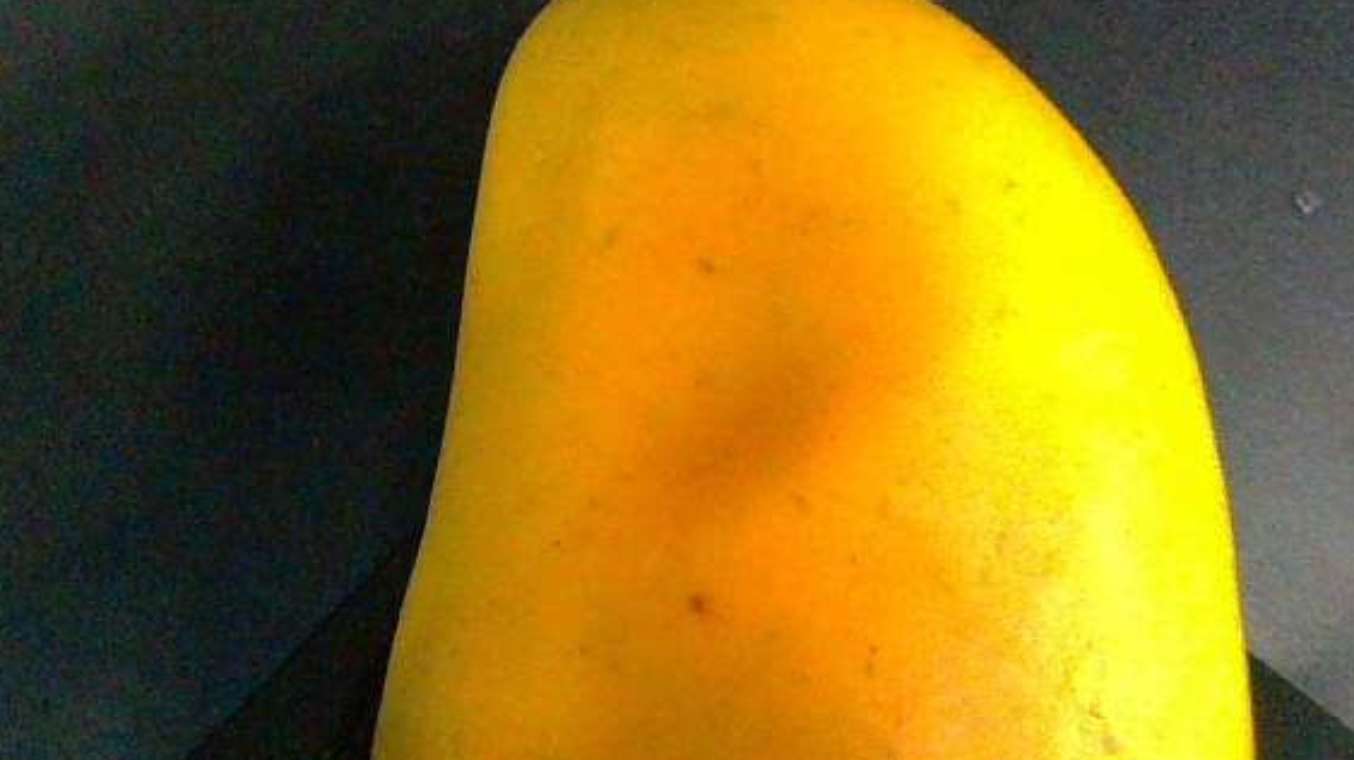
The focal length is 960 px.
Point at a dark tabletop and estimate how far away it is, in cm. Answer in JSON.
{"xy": [109, 78], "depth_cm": 12.1}
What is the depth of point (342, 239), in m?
0.117
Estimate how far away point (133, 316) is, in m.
0.119
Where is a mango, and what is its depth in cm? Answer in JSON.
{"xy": [828, 438], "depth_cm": 5.9}
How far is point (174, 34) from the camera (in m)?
0.121
